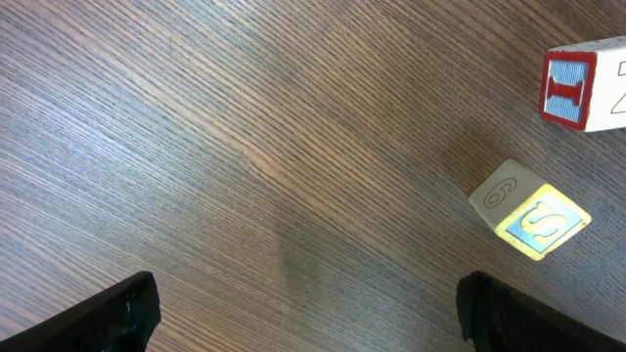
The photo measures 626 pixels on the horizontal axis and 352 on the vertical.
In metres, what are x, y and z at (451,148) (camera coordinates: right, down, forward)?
(0.069, -0.014, 0.157)

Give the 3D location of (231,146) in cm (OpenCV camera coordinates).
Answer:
(-4.3, -1.6, 16.5)

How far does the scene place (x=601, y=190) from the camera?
0.161 meters

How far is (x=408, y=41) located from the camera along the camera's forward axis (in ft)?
0.460

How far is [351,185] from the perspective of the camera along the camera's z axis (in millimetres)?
169

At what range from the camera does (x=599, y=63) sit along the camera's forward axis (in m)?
0.110

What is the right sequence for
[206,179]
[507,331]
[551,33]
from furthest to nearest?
1. [206,179]
2. [551,33]
3. [507,331]

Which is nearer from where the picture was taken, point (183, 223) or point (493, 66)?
point (493, 66)

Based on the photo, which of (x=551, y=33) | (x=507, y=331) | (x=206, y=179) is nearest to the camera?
(x=507, y=331)

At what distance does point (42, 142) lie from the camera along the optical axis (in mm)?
172

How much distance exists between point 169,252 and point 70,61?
116 millimetres

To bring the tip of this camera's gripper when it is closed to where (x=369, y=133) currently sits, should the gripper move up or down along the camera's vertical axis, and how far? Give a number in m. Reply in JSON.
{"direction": "up", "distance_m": 0.055}

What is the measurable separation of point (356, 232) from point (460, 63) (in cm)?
10.0

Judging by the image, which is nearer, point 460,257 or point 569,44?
point 569,44

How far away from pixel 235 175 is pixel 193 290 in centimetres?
9.1

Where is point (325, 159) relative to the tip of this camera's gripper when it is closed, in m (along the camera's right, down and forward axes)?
(0.007, -0.042, 0.069)

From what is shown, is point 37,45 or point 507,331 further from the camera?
point 37,45

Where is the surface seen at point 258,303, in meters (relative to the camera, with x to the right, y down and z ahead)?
(-0.036, 0.083, 0.207)

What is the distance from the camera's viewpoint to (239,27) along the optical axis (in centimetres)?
14.3

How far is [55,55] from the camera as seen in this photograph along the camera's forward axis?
6.02 inches

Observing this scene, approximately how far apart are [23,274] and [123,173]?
4.64 inches

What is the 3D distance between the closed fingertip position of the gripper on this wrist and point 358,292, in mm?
113

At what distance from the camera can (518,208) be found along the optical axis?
0.135 meters

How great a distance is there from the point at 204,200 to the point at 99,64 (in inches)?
3.35

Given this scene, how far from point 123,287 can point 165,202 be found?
10.9cm

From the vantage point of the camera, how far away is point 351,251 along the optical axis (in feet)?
0.610

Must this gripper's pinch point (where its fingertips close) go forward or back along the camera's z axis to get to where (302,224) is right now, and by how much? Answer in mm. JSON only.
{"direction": "forward", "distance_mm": 86}
